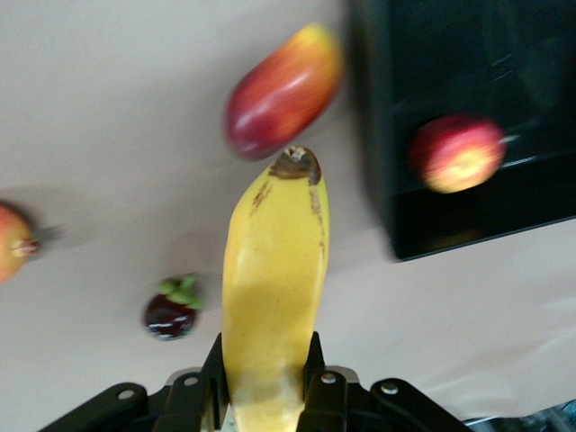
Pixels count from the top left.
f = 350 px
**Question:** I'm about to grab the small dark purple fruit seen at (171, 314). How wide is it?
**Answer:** ~5.1 centimetres

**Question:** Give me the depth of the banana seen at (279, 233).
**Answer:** ~11.1 centimetres

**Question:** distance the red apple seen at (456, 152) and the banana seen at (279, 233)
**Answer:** ~25.8 centimetres

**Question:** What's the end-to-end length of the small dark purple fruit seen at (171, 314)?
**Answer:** ~7.7 centimetres

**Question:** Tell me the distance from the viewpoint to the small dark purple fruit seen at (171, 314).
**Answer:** ~38.3 centimetres

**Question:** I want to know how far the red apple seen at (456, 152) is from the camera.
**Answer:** ~30.9 centimetres

